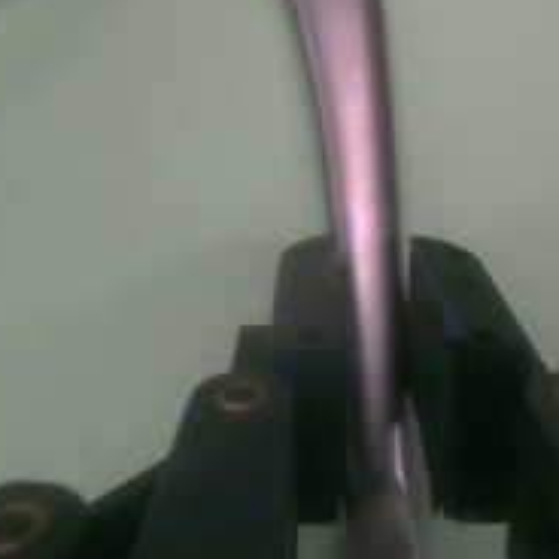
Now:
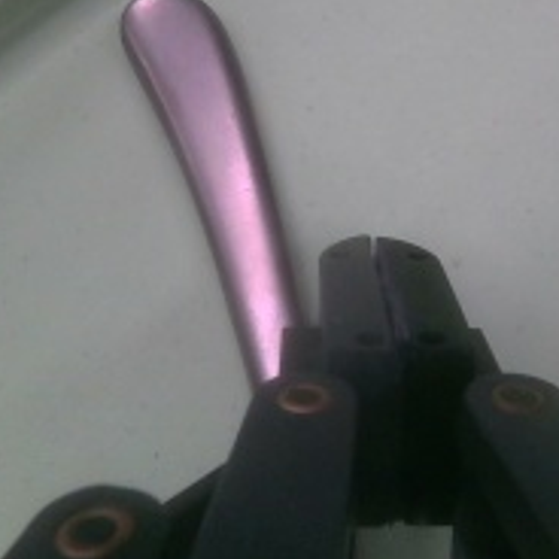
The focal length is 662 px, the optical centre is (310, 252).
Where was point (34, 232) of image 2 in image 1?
[18, 165]
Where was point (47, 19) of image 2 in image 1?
out of view
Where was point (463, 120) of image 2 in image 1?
[459, 89]
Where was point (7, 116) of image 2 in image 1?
out of view
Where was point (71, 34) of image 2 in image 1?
out of view
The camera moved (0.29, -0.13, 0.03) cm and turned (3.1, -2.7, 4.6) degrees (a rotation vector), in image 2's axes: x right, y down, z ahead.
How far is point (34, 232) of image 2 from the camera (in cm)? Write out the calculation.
Match in image 1: (18, 165)
Lens distortion: small
Without the rotation = (18, 165) rotated by (-3.1, 2.7, -4.6) degrees = (51, 224)
Parallax in x = 51 − 34 = 17 px
Pixels from centre = 51 − 310 = -259 px
Depth = (focal length × move right − pixels from centre × move ahead) / parallax = (662 × 0.29 − (-259) × 0.03) / 17 = (191.98 − (-7.77)) / 17 = 199.75 / 17 = 11.8 cm
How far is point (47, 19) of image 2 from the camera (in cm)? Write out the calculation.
Match in image 1: out of view, so can't triangulate
Estimated depth ≈ 12.3 cm
